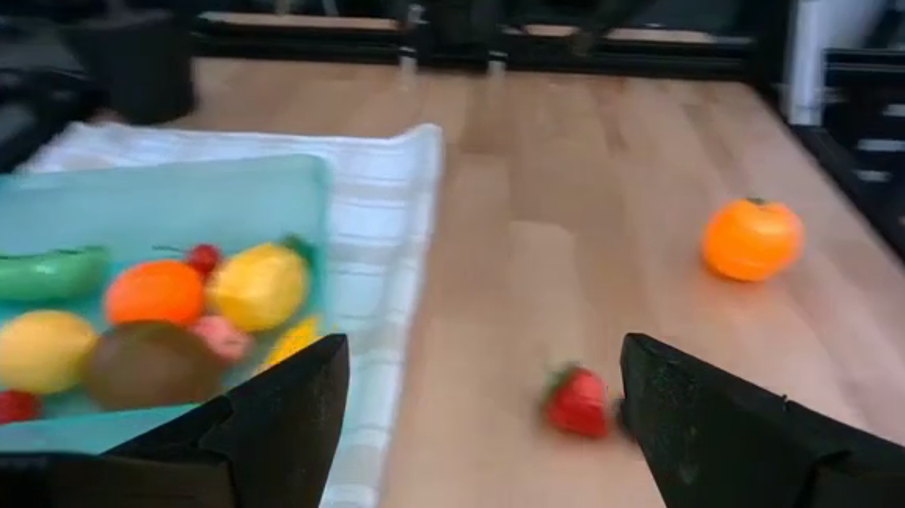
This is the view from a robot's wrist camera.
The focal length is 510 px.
width of the lemon in centimetres? Answer in JSON.
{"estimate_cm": 5.4}
Camera-to-lemon range in centimetres? Answer in JSON.
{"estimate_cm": 27.4}
How far back from the lens is the cucumber in centimetres? Answer in JSON.
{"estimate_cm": 30.0}
